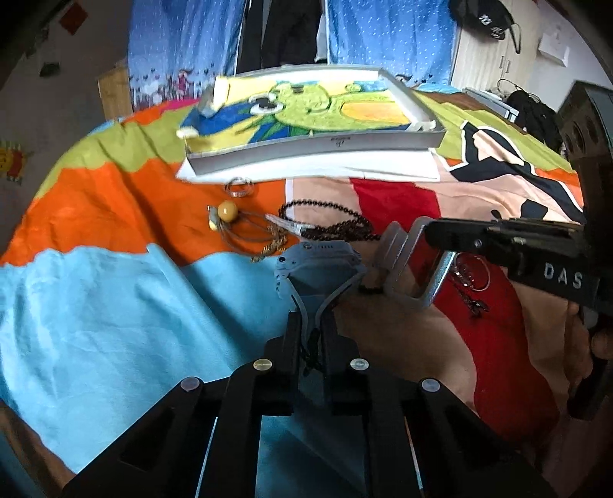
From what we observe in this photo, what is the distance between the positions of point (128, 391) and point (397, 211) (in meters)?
0.30

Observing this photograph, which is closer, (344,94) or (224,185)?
(224,185)

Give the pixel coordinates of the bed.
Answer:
[95, 307]

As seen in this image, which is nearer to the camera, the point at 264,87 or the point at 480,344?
the point at 480,344

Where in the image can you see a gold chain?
(274, 241)

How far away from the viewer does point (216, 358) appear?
127 mm

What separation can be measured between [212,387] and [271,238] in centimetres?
14.2

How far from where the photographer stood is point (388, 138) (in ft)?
0.85

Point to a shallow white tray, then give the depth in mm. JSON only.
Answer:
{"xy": [306, 149], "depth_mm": 260}

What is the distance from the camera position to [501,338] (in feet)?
0.47

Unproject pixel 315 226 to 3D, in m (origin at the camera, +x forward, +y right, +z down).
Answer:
(0.237, 0.008, -0.032)

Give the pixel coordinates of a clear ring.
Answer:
(239,186)

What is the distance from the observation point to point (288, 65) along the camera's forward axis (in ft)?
2.90

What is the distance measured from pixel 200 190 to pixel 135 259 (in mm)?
107

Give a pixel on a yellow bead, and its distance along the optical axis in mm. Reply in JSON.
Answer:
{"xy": [227, 210], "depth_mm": 192}

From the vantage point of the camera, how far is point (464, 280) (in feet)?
0.59

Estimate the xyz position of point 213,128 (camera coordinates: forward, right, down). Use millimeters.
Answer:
(300, -145, -200)

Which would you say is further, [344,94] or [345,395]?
[344,94]

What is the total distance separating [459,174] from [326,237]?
0.29m

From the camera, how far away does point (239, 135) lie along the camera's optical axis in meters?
0.29

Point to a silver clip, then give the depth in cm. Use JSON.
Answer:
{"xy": [291, 226], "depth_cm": 23.7}

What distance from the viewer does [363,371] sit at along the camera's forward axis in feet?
0.24

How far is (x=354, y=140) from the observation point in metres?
0.26
